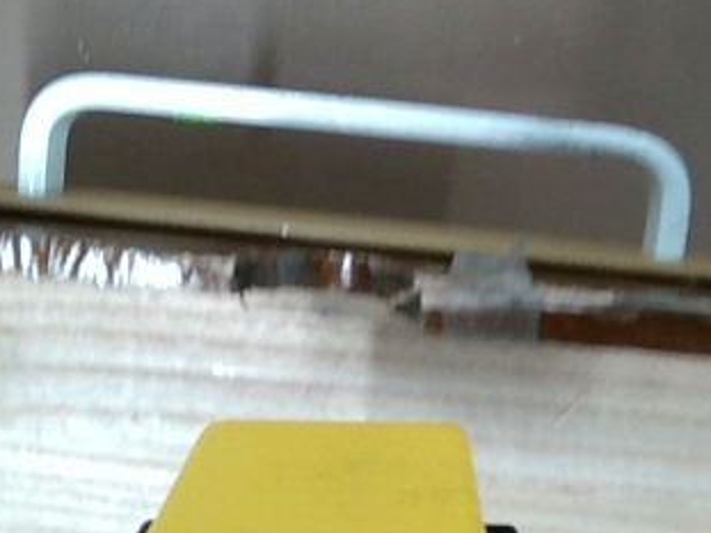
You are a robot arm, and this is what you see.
Prompt: Please identify which of the point at (446, 147) and the handle @ (355, 117) is nearest the camera.
Response: handle @ (355, 117)

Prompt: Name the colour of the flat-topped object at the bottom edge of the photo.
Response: It is yellow.

Prompt: I need the actual distance from the handle @ (355, 117) to the point at (446, 147), not the on-screen one. In millimetres, please. Roughly is fine. Number only.
Response: 148

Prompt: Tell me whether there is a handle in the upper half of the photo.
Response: Yes, there is a long bar-shaped handle there.

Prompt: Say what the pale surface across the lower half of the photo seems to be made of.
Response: It seems to be made of wood or a wood-look material, with a visible grain.

